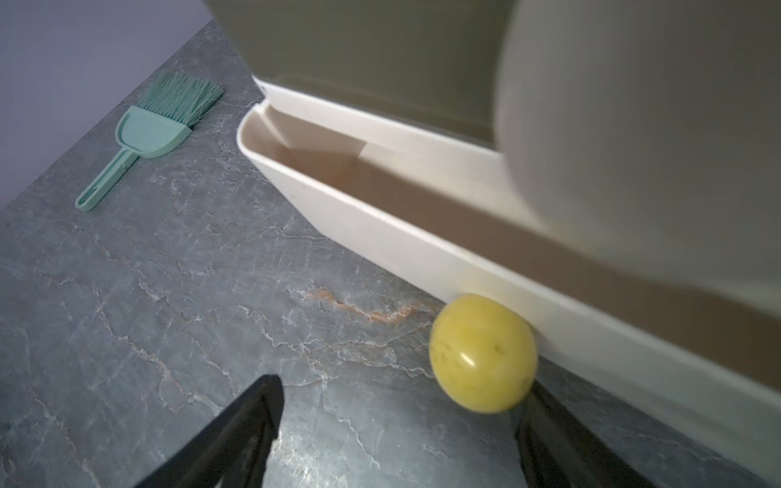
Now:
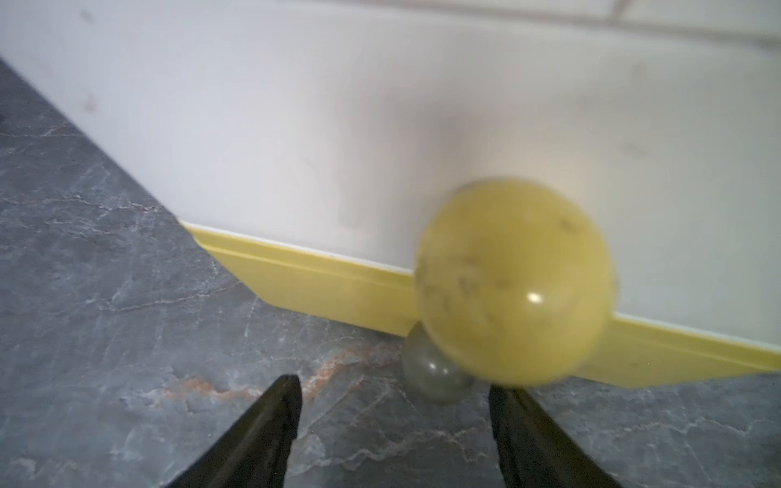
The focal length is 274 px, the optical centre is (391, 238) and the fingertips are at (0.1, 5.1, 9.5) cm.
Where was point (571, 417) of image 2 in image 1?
[590, 406]
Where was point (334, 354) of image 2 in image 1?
[411, 301]
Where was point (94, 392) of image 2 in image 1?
[274, 282]
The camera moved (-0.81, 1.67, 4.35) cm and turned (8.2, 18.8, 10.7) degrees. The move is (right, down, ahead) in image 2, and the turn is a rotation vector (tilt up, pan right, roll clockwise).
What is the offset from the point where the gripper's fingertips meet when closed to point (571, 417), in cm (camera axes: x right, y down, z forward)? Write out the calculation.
Match in image 1: (590, 406)
Lens distortion: small
With the camera's turn undone = (590, 406) rotated by (-8.2, -18.8, -10.7) degrees = (513, 398)
Shift in x = 513 − 571 = -58 px
Pixels from centre = 513 − 391 = 122 px
Depth = (focal length × move right − pixels from centre × move ahead) / shift = (274 × (-0.81) − 122 × 4.35) / (-58) = (-221.94 − 530.7) / (-58) = -752.64 / (-58) = 13.0 cm
Right of the camera ≈ 8.6 cm
Down from the camera ≈ 7.9 cm
Offset = (right, down, depth) − fingertips = (8.6, 7.9, 13.0) − (0.1, 5.1, 9.5) = (8.5, 2.8, 3.5) cm
Would closing now pinch that exact spot? no
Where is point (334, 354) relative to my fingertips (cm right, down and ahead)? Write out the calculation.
Match in image 1: (411, 301)
Lens distortion: small
With the camera's turn undone = (411, 301) rotated by (-8.2, -18.8, -10.7) degrees = (335, 350)
Shift in y = 350 − 354 = -4 px, too small to triangulate
Depth by eye ≈ 13.8 cm
Right of the camera ≈ -2.9 cm
Down from the camera ≈ 5.5 cm
Offset = (right, down, depth) − fingertips = (-2.9, 5.5, 13.8) − (0.1, 5.1, 9.5) = (-3.0, 0.4, 4.3) cm
Would closing now pinch that exact spot? no
